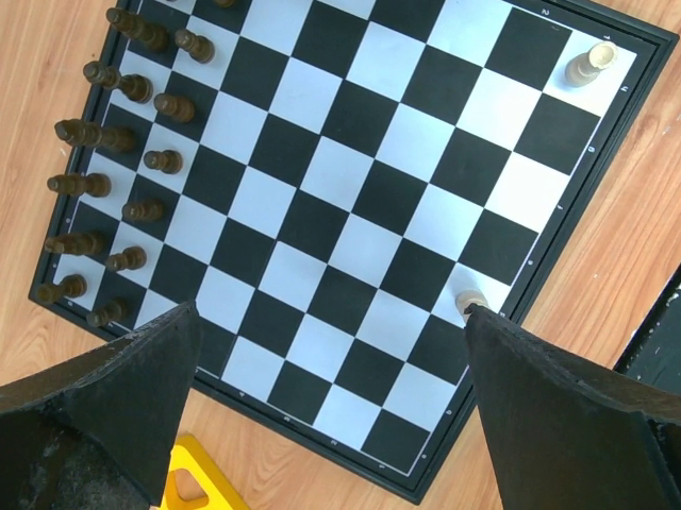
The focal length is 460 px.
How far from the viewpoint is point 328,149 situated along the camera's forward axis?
0.926 ft

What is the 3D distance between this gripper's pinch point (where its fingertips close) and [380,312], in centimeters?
14.4

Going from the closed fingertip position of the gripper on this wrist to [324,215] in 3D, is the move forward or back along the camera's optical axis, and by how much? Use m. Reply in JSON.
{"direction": "forward", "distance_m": 0.139}

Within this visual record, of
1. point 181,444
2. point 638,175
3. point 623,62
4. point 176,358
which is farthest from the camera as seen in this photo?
point 181,444

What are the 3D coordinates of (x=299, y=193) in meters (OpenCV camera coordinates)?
(-0.026, -0.038, 0.289)

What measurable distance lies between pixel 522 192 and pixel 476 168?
3.0cm

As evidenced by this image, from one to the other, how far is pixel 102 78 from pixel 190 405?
0.766ft

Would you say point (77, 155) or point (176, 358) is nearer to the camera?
point (176, 358)

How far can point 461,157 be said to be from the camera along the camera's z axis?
0.269 metres

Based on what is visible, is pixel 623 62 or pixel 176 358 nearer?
pixel 176 358

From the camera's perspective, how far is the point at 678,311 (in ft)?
0.915

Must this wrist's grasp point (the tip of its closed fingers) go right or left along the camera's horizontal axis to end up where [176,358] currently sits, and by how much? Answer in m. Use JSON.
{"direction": "left", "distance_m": 0.042}

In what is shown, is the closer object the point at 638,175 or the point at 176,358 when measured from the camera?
the point at 176,358

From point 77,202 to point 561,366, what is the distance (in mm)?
327

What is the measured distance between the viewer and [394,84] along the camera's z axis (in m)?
0.271

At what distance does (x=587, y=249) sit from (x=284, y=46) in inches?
8.80

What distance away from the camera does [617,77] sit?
0.822 feet

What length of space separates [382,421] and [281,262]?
12.3 cm

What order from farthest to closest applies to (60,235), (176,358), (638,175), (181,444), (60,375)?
(181,444), (60,235), (638,175), (176,358), (60,375)

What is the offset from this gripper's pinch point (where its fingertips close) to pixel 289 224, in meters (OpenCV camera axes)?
(-0.030, -0.038, 0.144)

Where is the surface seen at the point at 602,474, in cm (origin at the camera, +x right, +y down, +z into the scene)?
(4.3, 3.6, 7.4)

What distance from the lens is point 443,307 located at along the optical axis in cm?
28.3

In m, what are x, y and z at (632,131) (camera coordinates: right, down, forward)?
(0.172, -0.073, 0.271)

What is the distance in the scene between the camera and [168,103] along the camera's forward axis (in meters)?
0.271

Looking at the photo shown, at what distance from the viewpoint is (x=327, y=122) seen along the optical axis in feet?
0.920

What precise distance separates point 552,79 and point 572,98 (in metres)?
0.015

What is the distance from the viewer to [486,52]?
0.853 ft
